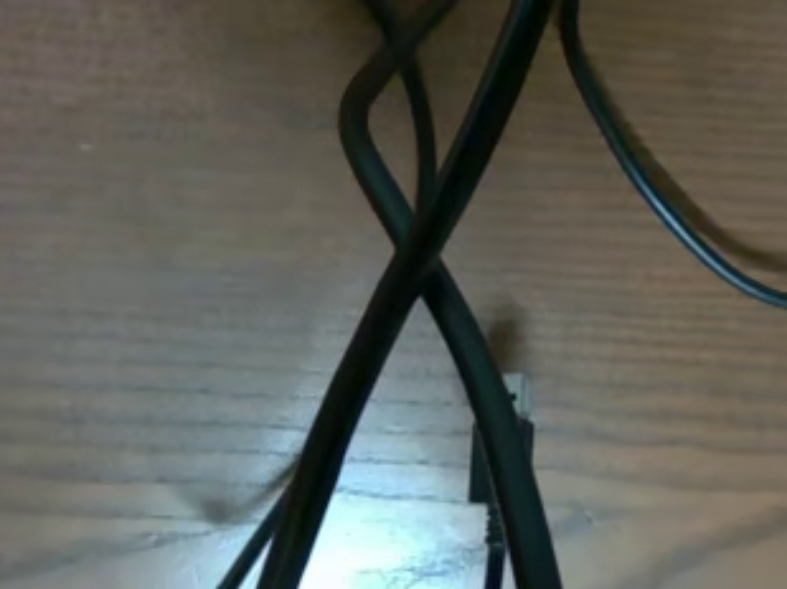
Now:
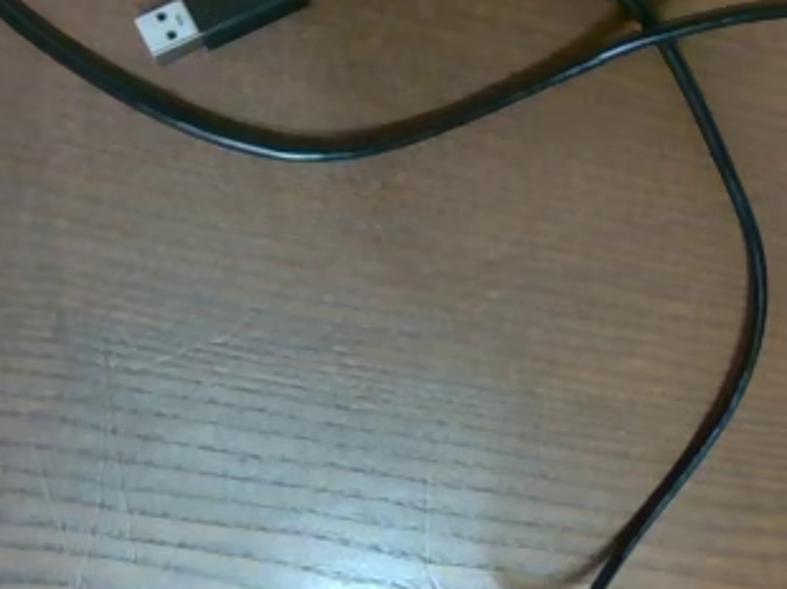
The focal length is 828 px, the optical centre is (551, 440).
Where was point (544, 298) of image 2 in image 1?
[153, 146]
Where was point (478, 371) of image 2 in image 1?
[93, 246]
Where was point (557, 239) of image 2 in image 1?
[151, 72]
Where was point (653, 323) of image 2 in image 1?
[303, 162]
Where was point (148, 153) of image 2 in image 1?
out of view
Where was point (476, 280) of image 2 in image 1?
[59, 134]
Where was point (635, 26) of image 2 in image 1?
out of view
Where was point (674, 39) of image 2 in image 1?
out of view
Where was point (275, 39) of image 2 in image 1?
out of view
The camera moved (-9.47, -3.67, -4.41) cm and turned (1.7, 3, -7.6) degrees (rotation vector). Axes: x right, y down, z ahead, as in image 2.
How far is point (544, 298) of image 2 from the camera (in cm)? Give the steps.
Match in image 1: (153, 146)
Lens distortion: small
Corrected for the turn = (153, 146) rotated by (-1.7, -3, 7.6) degrees = (145, 113)
Parallax in x = 145 - 544 = -399 px
Pixels from centre = 145 - 551 = -406 px
Depth = (focal length · move right - pixels from centre · move ahead) / parallax = (828 · (-9.47) - (-406) · (-4.41)) / (-399) = (-7841.16 - 1790.46) / (-399) = -9631.62 / (-399) = 24.1 cm
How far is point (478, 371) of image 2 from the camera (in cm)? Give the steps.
Match in image 1: (93, 246)
Lens distortion: small
Corrected for the turn = (93, 246) rotated by (-1.7, -3, 7.6) degrees = (68, 203)
Parallax in x = 68 - 478 = -410 px
Pixels from centre = 68 - 551 = -483 px
Depth = (focal length · move right - pixels from centre · move ahead) / parallax = (828 · (-9.47) - (-483) · (-4.41)) / (-410) = (-7841.16 - 2130.03) / (-410) = -9971.19 / (-410) = 24.3 cm
